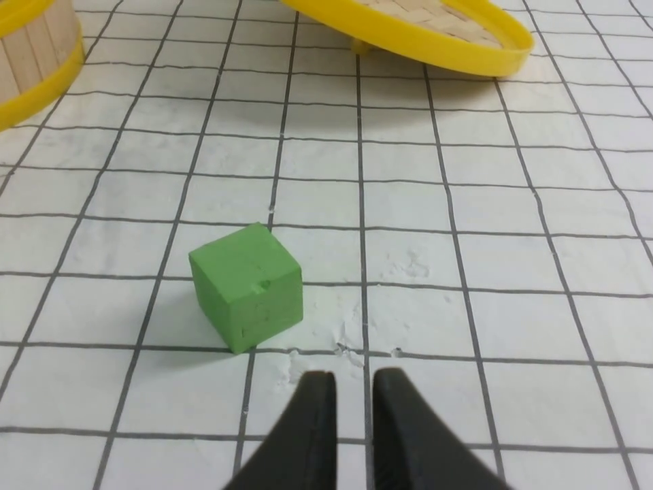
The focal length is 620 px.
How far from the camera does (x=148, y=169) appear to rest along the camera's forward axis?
35.5cm

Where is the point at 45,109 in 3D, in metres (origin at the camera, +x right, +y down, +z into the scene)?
(-0.180, -0.087, 0.400)

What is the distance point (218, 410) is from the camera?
24.1cm

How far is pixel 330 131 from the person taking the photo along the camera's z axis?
38.9 centimetres

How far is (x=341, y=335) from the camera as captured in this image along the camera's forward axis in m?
0.27

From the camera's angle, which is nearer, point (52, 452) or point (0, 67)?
point (52, 452)

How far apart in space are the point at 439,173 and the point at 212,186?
130 mm

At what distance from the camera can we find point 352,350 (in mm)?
263

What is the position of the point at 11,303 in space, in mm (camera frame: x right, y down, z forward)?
(-141, 26, 278)

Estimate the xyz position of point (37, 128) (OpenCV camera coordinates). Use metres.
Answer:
(-0.178, -0.072, 0.382)

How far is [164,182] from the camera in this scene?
0.35 m

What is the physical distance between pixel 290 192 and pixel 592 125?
205mm

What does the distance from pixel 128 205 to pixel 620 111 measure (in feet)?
1.05

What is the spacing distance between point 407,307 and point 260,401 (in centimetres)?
8.1

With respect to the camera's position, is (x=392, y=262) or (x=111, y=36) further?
(x=111, y=36)

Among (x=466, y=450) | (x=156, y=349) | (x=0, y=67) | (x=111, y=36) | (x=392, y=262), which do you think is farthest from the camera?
(x=111, y=36)

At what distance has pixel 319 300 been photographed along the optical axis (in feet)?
0.93

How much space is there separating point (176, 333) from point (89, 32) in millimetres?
316

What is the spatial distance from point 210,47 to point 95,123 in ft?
0.40

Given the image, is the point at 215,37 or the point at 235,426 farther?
the point at 215,37

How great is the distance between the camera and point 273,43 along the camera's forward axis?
1.560ft

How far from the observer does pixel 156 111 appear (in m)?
0.40

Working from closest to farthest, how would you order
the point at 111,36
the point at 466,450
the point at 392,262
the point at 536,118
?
the point at 466,450
the point at 392,262
the point at 536,118
the point at 111,36
